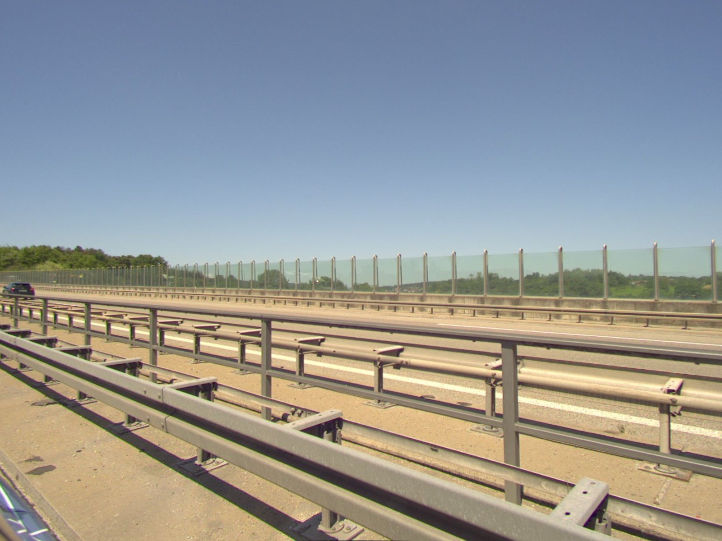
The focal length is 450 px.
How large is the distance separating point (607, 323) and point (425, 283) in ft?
33.7

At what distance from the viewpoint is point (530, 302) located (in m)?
23.1

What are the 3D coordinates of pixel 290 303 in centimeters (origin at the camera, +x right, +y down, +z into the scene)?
(-554, 250, 3554)

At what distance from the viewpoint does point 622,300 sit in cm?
2044

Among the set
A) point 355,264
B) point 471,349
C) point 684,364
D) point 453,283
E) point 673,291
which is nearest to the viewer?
point 684,364

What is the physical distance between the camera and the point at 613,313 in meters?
19.5

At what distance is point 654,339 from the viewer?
14.5 m

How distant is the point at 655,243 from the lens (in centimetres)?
1955

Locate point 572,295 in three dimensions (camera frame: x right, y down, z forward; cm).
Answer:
(1035, 122, 2204)

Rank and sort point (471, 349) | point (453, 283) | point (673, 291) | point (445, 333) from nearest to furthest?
point (471, 349)
point (445, 333)
point (673, 291)
point (453, 283)

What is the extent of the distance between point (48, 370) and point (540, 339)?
12678 mm

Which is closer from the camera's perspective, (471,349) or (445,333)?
(471,349)

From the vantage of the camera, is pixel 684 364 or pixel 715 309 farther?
pixel 715 309

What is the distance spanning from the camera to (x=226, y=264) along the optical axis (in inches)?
1649

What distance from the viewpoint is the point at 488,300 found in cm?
2457

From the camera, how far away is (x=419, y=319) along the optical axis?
24.3 m

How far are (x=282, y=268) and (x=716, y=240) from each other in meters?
27.7

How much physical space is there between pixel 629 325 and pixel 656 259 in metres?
3.03

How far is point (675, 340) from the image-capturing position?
1491 centimetres

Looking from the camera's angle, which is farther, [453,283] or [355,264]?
[355,264]

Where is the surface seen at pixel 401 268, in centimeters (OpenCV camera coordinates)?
(262, -15, 2905)

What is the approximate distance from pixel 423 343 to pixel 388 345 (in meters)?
1.38

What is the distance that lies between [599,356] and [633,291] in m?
12.0
